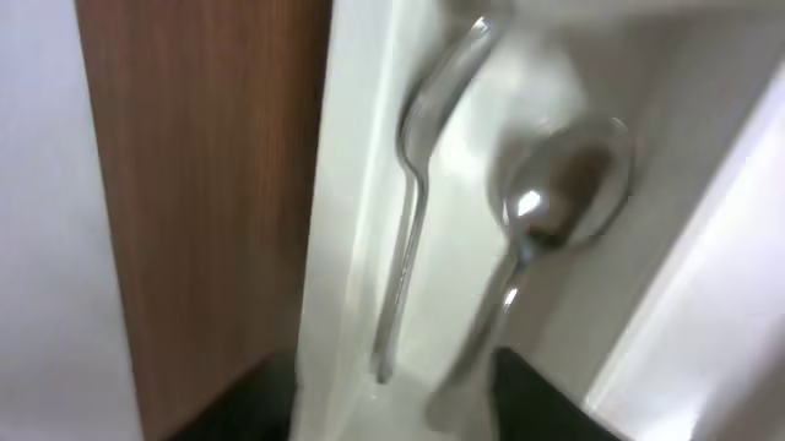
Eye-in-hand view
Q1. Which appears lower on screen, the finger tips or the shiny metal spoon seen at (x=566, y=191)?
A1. In the frame, the finger tips appear lower than the shiny metal spoon seen at (x=566, y=191).

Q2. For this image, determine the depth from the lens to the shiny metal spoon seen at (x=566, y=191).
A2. The shiny metal spoon seen at (x=566, y=191) sits about 163 mm away.

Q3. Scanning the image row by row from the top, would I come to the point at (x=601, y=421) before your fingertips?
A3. No.

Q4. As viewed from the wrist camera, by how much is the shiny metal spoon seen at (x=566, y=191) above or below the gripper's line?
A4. Nudge it 13 mm up.

